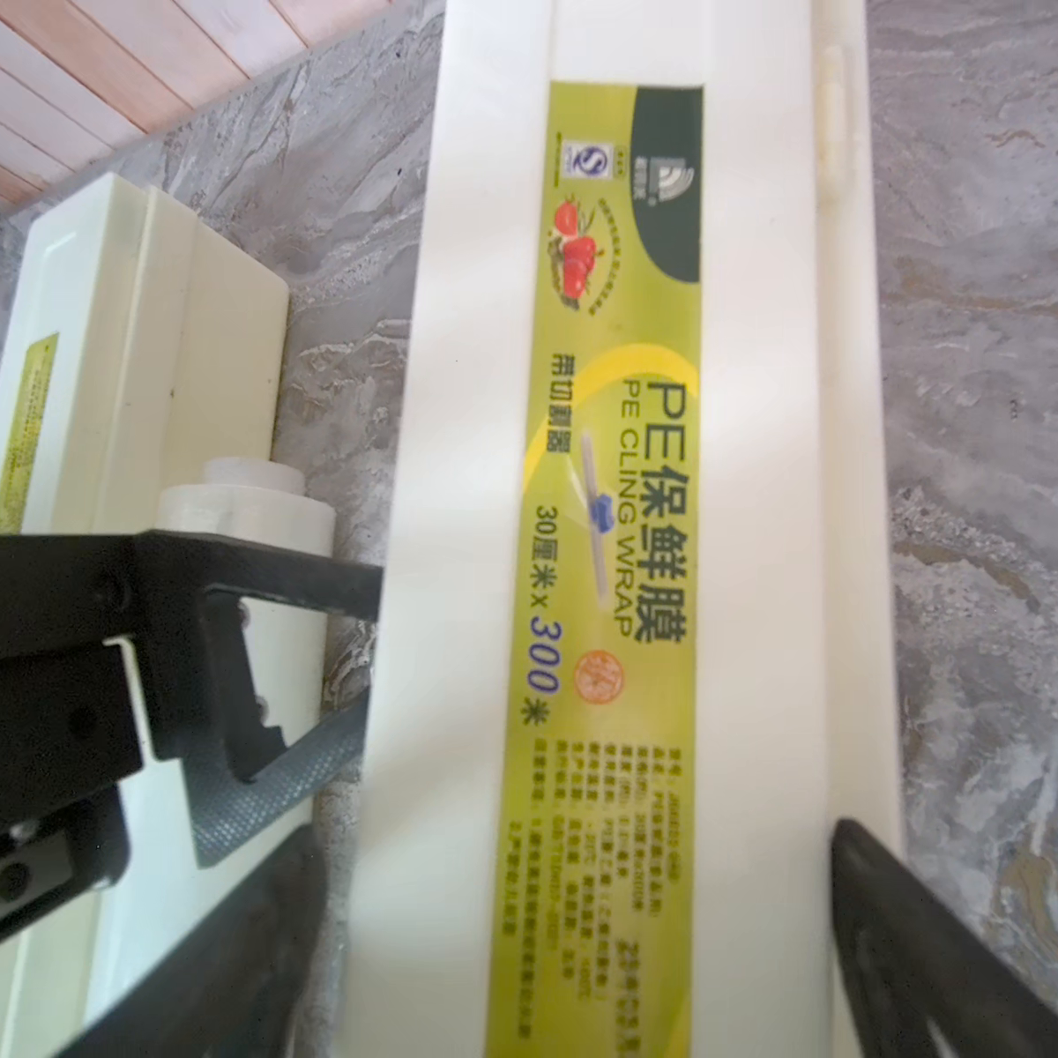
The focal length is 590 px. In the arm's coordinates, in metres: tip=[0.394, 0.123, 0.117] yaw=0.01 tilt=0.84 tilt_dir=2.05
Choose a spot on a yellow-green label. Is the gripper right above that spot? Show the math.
Yellow-green label: at (599, 755)
Spot straight below the gripper: (584, 859)
Error right in the picture ~ 0.004 m
Error up in the picture ~ 0.015 m
Picture right, in the arm's axes = (cos(yaw), sin(yaw)) = (cos(0.01), sin(0.01)) = (1.000, 0.010)
Picture up, in the arm's axes = (-sin(yaw), cos(yaw)) = (-0.010, 1.000)
Move = error right * picture right + error up * picture up = 0.004 * (1.000, 0.010) + 0.015 * (-0.010, 1.000) = (0.004, 0.015) m
Goal = tip + move = (0.394, 0.123) + (0.004, 0.015) = (0.398, 0.138) m
Length of the move = sqrt(0.004**2 + 0.015**2) = 0.016 m
Lined up (within 0.02 m)? 0.016 < 0.02, so yes
